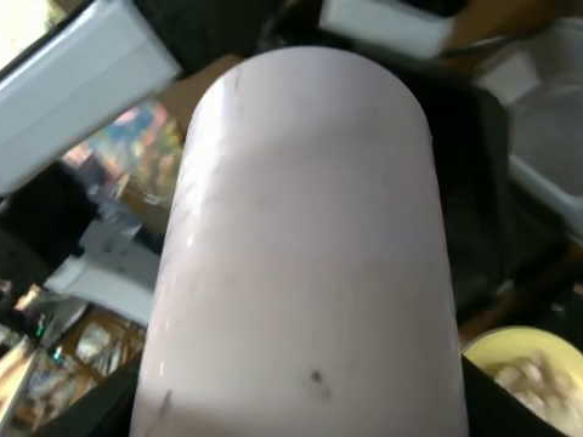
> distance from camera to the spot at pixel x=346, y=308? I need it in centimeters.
around 6.6 cm
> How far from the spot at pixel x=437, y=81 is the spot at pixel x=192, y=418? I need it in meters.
around 0.149 m
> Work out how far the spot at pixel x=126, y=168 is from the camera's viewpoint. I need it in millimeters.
around 2628 mm
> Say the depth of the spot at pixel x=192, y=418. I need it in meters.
around 0.061 m
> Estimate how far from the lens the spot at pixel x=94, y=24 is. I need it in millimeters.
around 216 mm
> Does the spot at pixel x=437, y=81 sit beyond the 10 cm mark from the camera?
yep
